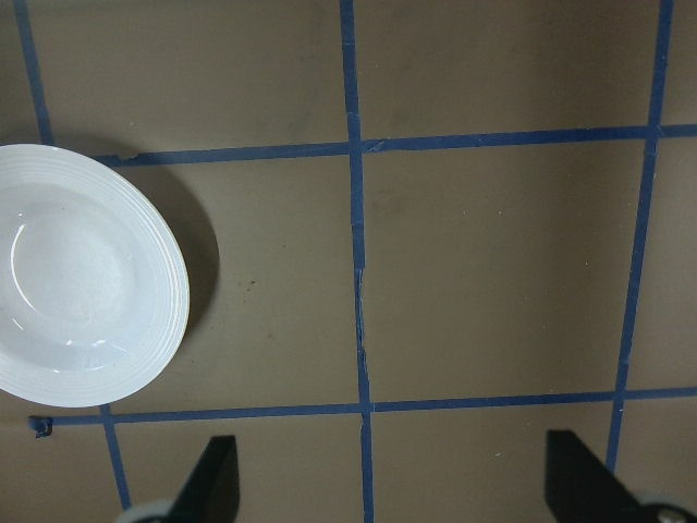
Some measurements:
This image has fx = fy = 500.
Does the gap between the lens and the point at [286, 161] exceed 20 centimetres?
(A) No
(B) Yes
(B) Yes
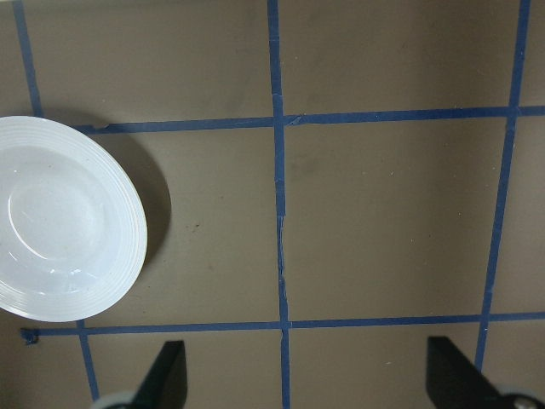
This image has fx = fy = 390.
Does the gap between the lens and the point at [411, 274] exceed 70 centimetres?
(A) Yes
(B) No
(B) No
